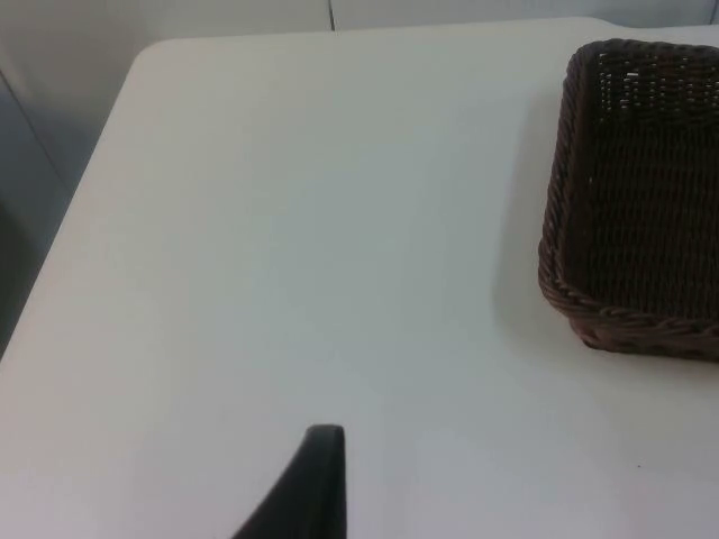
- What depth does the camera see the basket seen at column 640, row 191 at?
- ~54.2 centimetres
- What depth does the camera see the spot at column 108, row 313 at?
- ~51.9 centimetres
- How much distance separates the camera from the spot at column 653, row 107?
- ~57.5 centimetres
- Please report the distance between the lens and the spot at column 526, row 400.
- ~44.4 centimetres
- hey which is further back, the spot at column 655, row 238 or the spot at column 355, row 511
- the spot at column 655, row 238
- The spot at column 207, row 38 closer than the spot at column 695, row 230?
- no
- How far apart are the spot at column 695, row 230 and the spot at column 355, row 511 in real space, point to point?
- ~31.9 centimetres
